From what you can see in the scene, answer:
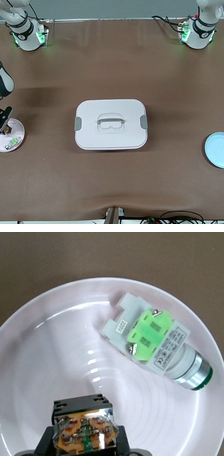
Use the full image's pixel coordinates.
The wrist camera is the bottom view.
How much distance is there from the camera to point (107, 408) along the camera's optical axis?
132 millimetres

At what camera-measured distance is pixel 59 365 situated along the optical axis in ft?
0.536

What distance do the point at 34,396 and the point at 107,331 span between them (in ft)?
0.227

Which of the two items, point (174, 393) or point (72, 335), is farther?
point (174, 393)

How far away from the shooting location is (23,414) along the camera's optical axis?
6.26 inches

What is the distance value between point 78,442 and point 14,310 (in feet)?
0.318

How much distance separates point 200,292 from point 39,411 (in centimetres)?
15.5

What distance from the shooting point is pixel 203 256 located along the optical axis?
0.190 metres

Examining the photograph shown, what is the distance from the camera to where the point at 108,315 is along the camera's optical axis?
0.547ft

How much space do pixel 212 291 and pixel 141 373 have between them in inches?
3.50

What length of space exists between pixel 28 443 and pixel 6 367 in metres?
0.058

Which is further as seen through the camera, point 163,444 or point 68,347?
point 163,444

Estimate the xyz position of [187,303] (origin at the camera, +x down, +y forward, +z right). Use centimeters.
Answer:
(-3.2, 18.9, 6.0)

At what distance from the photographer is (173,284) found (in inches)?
7.27

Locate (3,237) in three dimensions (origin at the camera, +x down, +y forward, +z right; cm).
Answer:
(-7.1, 15.3, -7.2)

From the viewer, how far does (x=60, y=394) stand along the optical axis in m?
0.165

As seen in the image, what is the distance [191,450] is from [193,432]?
15mm

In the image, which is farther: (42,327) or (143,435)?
(143,435)

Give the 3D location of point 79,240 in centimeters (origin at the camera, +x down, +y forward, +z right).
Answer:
(-7.3, 16.5, -2.3)

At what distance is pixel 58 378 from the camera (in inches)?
6.45

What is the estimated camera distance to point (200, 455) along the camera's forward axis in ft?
0.602
